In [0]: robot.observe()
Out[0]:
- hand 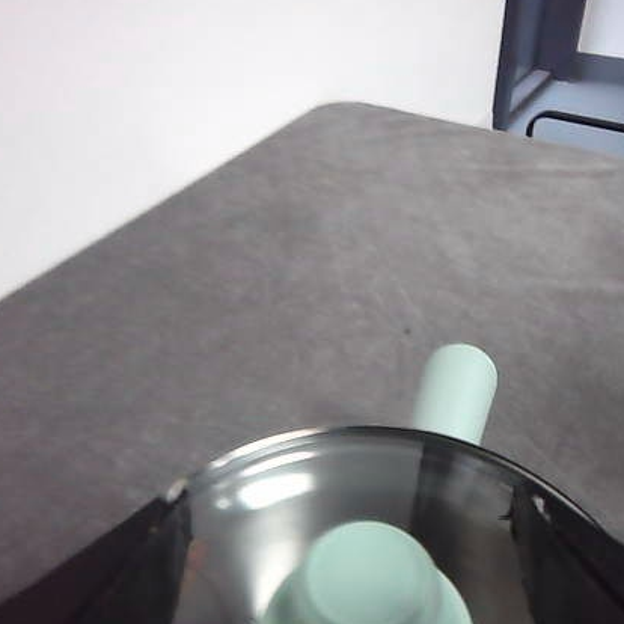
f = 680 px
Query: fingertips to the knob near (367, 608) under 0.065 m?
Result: yes
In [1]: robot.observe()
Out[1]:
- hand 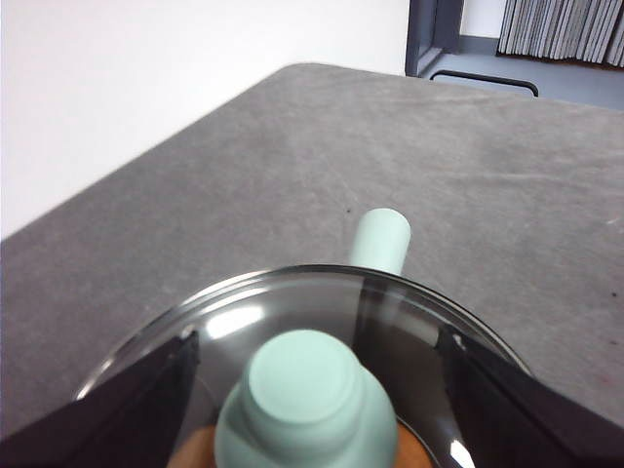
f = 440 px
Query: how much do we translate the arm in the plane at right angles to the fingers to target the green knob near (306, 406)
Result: left 0.004 m; down 0.004 m
